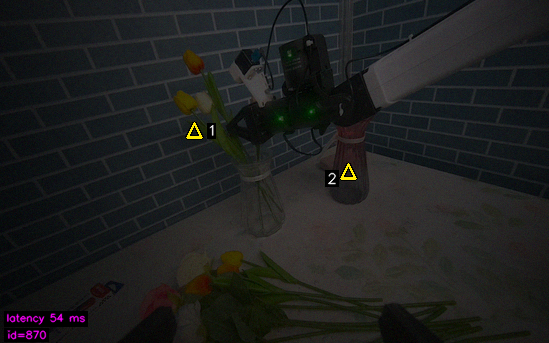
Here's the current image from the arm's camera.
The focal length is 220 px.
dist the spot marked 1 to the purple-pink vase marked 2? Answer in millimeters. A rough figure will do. Close to 424 millimeters.
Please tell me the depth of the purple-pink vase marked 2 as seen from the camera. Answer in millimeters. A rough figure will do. It's 546 millimeters away.
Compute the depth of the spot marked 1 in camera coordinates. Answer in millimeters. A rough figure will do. I'd estimate 609 millimeters.
